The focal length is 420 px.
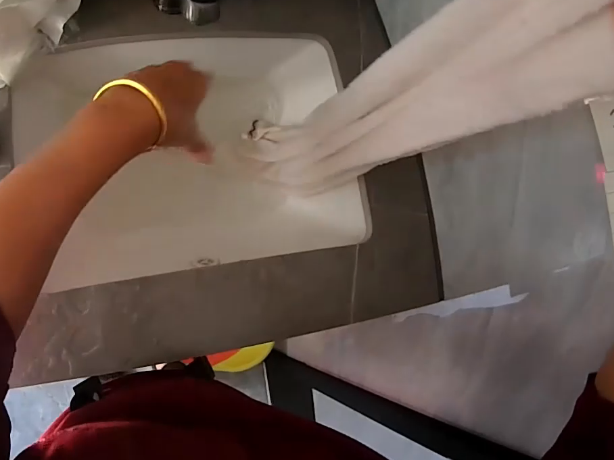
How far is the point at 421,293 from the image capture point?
0.538m

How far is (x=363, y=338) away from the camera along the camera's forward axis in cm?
77.3

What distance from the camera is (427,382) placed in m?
0.598

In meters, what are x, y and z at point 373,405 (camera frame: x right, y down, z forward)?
(0.132, 0.316, 0.718)

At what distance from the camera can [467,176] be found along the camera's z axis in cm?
48.7

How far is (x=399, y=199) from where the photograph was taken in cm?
53.3

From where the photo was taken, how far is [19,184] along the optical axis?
20.6cm

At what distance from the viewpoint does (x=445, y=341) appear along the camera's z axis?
0.554 m

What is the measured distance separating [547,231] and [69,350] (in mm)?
507

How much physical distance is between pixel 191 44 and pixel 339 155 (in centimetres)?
33.4

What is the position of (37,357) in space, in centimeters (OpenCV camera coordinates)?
(-26.6, 12.3, 33.9)

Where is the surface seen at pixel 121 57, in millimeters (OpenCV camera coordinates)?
(-248, -258, 520)

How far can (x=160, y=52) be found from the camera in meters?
0.559

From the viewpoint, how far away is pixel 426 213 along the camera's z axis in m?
0.552

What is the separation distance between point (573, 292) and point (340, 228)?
0.982 feet
